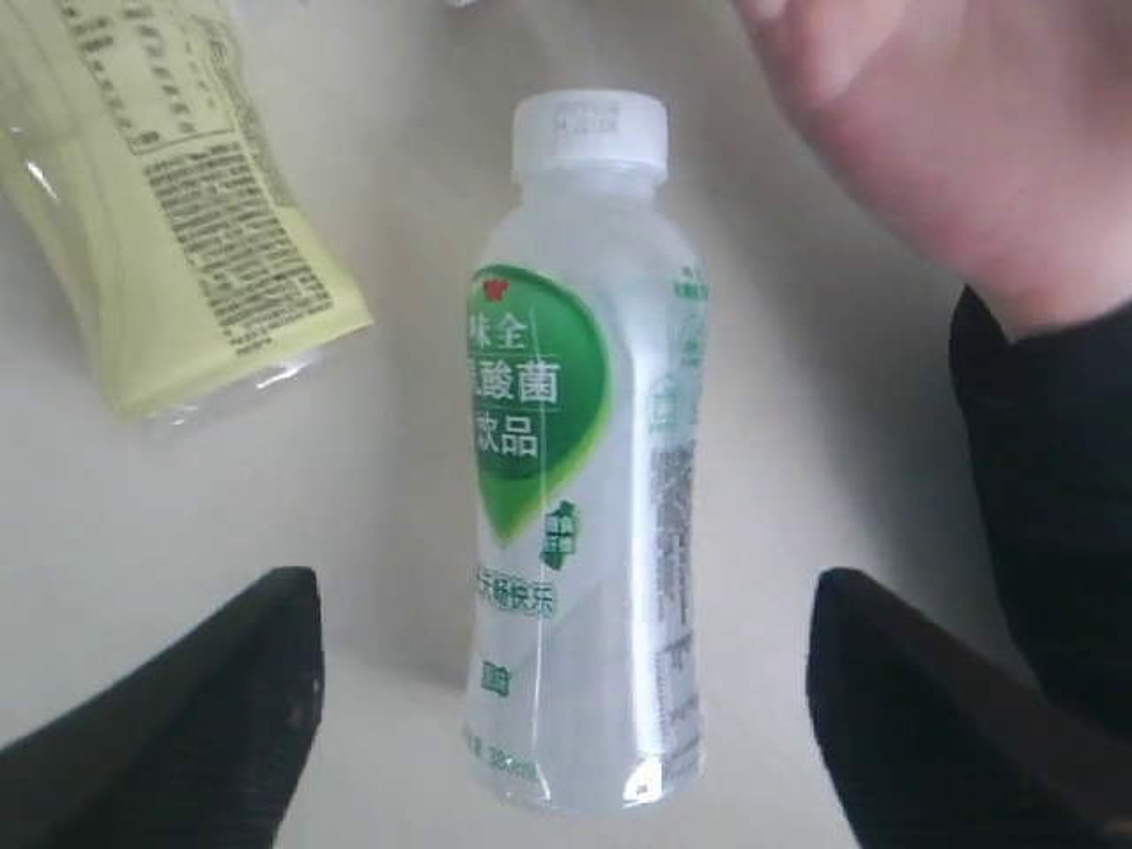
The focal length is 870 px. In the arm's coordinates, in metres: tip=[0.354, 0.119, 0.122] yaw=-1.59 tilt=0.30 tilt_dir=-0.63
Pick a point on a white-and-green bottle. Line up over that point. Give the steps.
White-and-green bottle: pixel (566, 460)
Where the gripper would land: (494, 483)
Gap right in the image ≈ 0.016 m
Gap up in the image ≈ 0.007 m
Image right, in the arm's axes = (cos(yaw), sin(yaw)) = (cos(-1.59), sin(-1.59)) = (-0.019, -1.000)
Image up, in the arm's axes = (-sin(yaw), cos(yaw)) = (1.000, -0.019)
Move = gap right × image right + gap up × image up = 0.016 × (-0.019, -1.000) + 0.007 × (1.000, -0.019) = (0.007, -0.016) m
Goal = tip + move = (0.354, 0.119) + (0.007, -0.016) = (0.361, 0.103) m
Length of the move = √(0.007² + (-0.016)²) = 0.017 m
Lined up before moving (within 0.02 m)? 0.017 < 0.02, so yes
